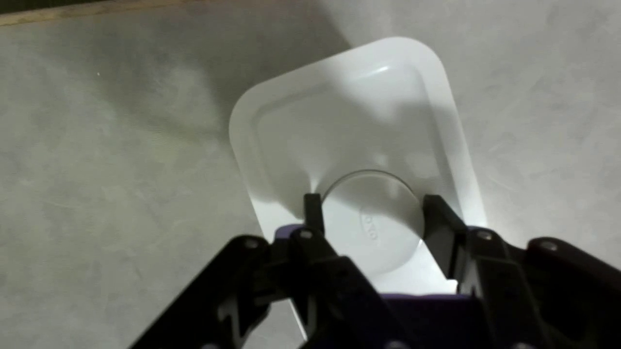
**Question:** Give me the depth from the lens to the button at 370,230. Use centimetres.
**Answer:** Looks like 18.5 centimetres.

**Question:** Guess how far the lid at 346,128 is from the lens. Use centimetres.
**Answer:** Roughly 19.6 centimetres from the viewpoint.

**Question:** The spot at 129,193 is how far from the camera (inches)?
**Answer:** That's 14.1 inches.

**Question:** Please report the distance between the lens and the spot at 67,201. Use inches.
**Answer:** The spot at 67,201 sits about 14.4 inches away.

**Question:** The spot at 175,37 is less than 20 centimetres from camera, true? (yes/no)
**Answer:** no

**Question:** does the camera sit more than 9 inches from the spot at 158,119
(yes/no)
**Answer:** yes

